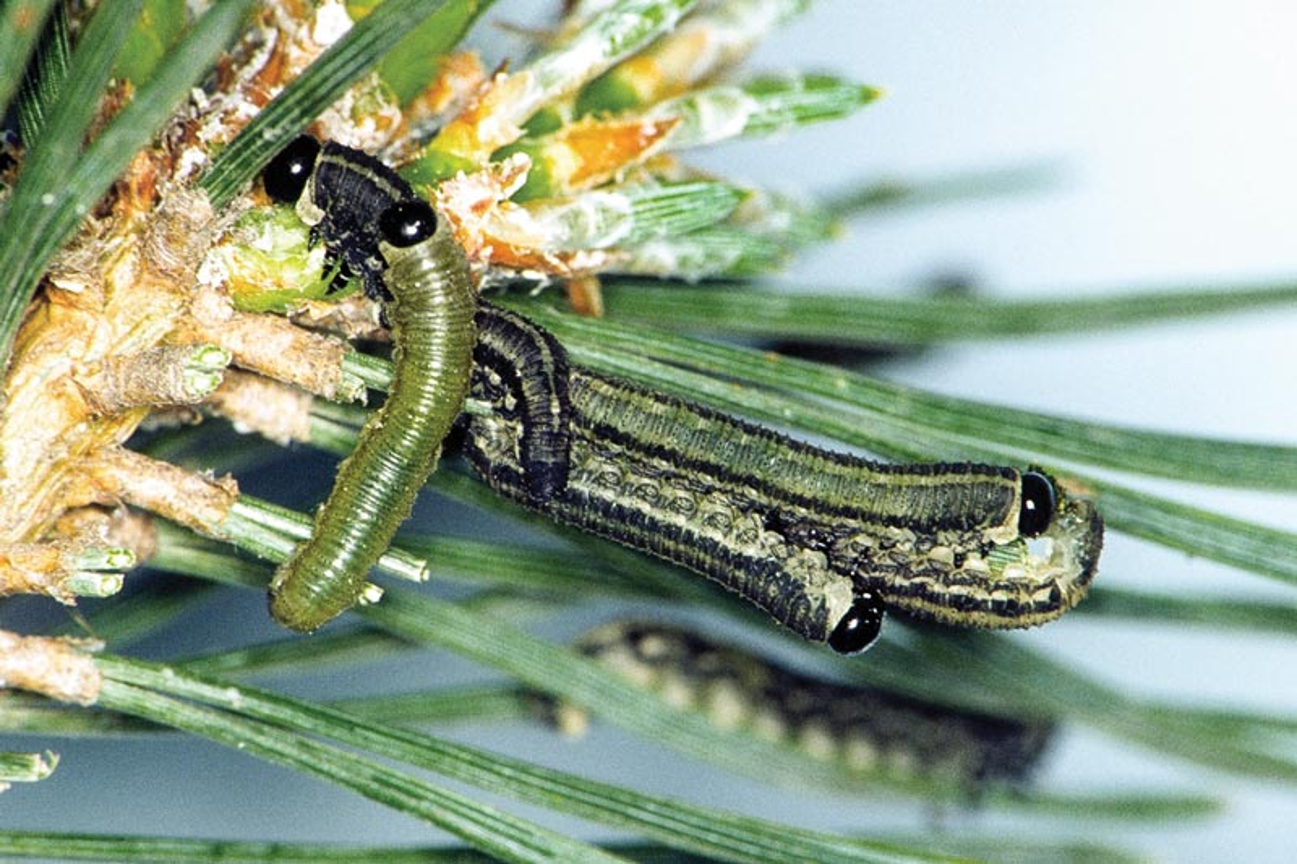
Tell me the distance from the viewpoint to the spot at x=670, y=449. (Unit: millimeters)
Roughly 61 millimeters from the viewpoint.
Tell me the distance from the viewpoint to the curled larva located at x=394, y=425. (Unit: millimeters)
Roughly 58 millimeters from the viewpoint.
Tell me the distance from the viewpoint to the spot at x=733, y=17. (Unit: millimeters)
Roughly 74 millimeters from the viewpoint.
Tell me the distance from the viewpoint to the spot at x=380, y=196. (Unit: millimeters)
Roughly 58 millimeters from the viewpoint.
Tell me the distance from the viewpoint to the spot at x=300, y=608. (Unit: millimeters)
Roughly 59 millimeters from the viewpoint.
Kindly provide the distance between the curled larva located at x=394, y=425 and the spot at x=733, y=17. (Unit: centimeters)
Around 2.5 centimeters.
